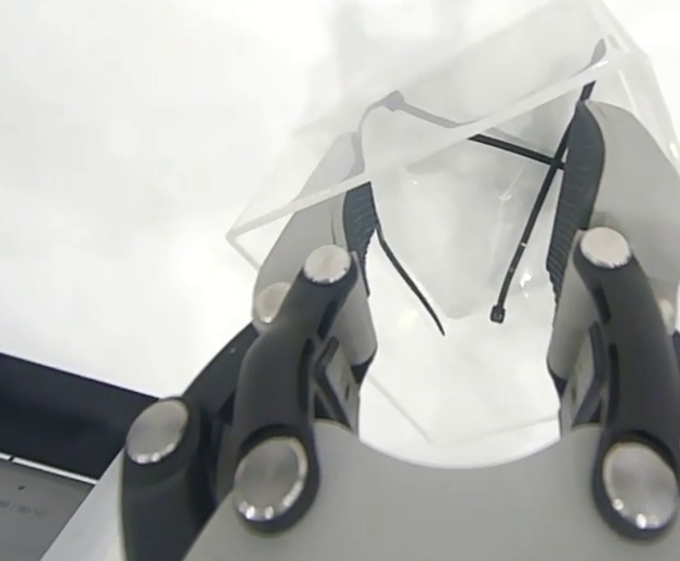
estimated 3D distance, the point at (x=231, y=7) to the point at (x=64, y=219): 11 cm
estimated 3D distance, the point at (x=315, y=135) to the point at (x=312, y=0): 4 cm
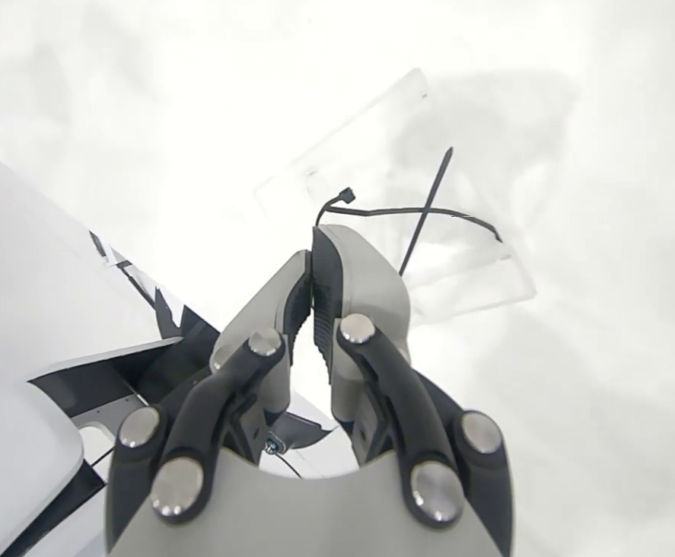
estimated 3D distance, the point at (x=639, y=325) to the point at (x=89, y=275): 215 cm
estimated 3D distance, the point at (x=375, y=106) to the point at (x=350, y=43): 3 cm
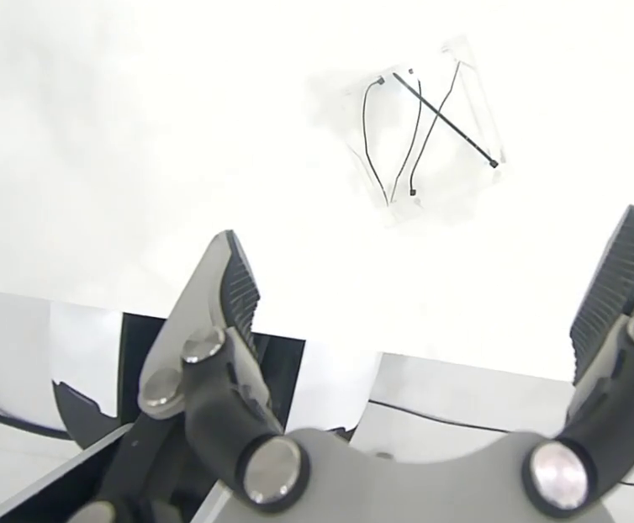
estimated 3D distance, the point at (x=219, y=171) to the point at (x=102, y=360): 64 cm
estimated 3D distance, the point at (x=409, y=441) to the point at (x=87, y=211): 128 cm
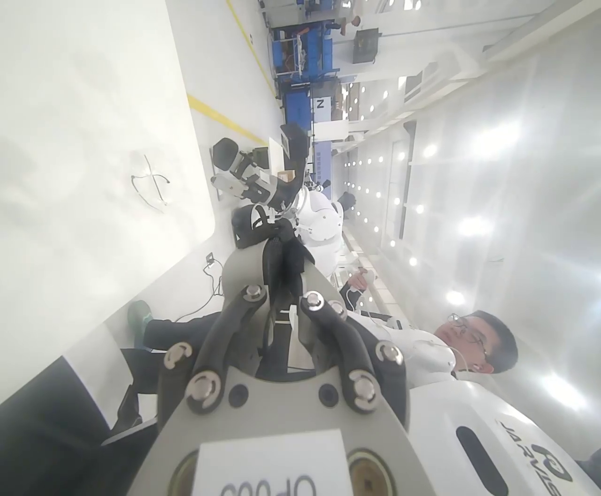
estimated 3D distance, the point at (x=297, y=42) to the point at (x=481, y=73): 385 cm
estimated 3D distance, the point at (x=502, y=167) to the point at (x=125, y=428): 556 cm
